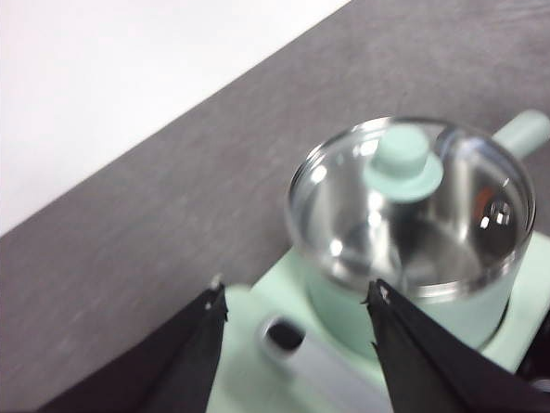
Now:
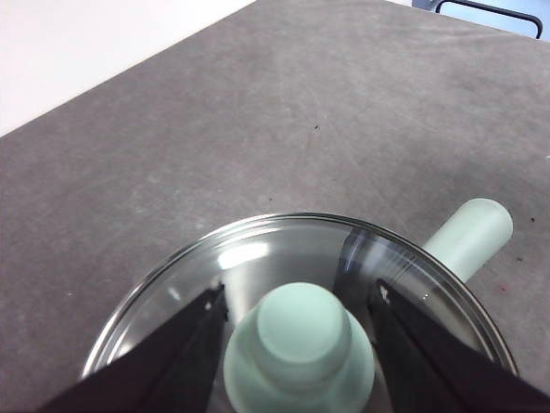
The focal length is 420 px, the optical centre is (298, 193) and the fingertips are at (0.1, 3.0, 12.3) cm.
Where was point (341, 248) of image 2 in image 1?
[434, 140]
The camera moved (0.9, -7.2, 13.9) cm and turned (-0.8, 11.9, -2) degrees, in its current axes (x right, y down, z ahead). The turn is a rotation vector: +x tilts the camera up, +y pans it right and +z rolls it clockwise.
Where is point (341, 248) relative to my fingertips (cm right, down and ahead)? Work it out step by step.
Same point in image 1: (434, 140)
Lens distortion: small
Without the rotation = (434, 140) rotated by (0.8, -11.9, 2) degrees = (344, 140)
Parallax in y = 140 - 248 = -108 px
Pixels from centre = 140 - 193 = -53 px
Depth = (focal length * move down - pixels from centre * move ahead) / parallax = (420 * (-7.2) - (-53) * 13.9) / (-108) = (-3024 - (-736.7)) / (-108) = -2287.3 / (-108) = 21.2 cm
Right of the camera = (x - centre x) * depth / focal length = (341 - 298) * 21.2 / 420 = 2.2 cm
Down from the camera = (y - centre y) * depth / focal length = (248 - 193) * 21.2 / 420 = 2.8 cm
Offset = (right, down, depth) - fingertips = (2.2, 2.8, 21.2) - (0.1, 3.0, 12.3) = (2.1, -0.2, 8.9) cm
If I closed now, would that point be between the fingertips? no
